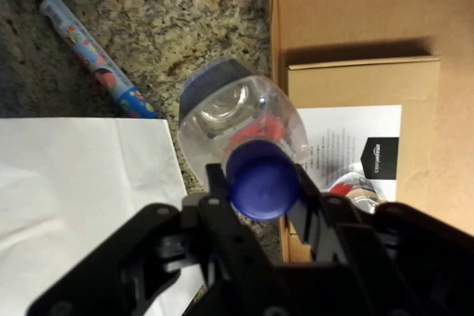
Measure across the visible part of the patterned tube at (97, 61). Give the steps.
Actual size ≈ 3.3 cm
Edges: (89, 68), (107, 53)
Size in the image = √((107 − 89)² + (68 − 53)²) = 23 px
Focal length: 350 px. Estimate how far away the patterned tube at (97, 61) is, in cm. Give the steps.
Distance = focal length × actual size / size in the image = 350 × 3.3 / 23 = 50.2 cm
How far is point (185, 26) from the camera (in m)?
0.476
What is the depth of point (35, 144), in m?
0.244
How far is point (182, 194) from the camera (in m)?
0.481
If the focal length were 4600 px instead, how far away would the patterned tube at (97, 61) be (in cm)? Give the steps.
Distance = focal length × actual size / size in the image = 4600 × 3.3 / 23 = 660.0 cm
